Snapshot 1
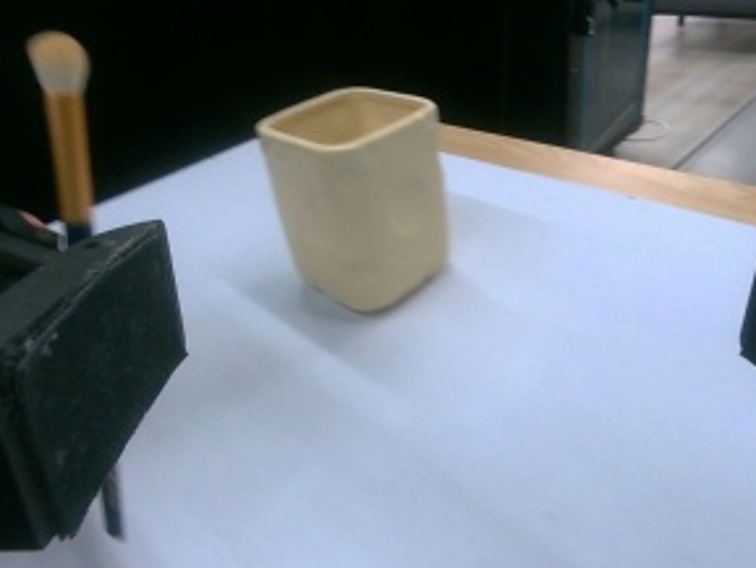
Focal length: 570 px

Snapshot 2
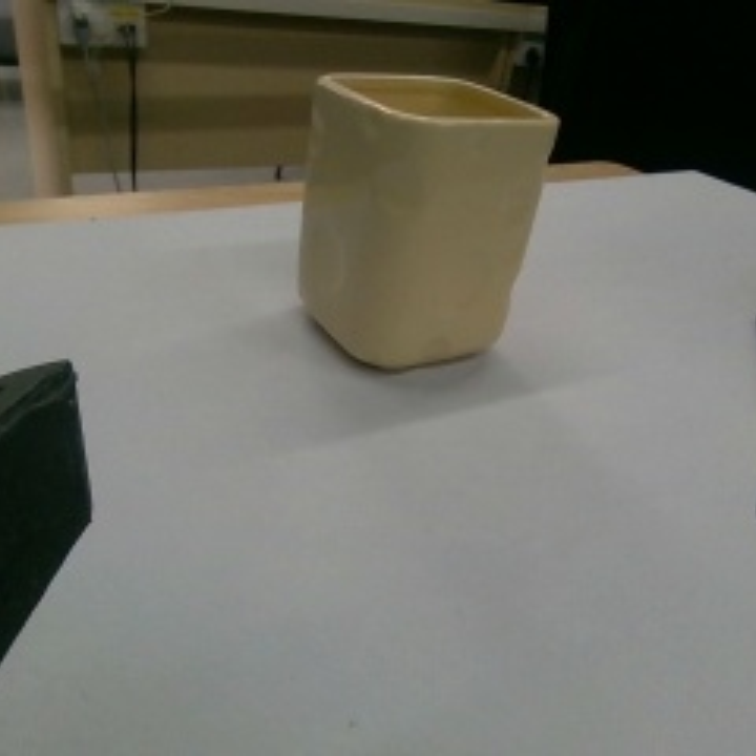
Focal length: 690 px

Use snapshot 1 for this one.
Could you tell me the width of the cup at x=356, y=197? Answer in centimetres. roughly 9.7 cm
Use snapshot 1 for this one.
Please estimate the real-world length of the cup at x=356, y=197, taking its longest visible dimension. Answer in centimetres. roughly 13.8 cm
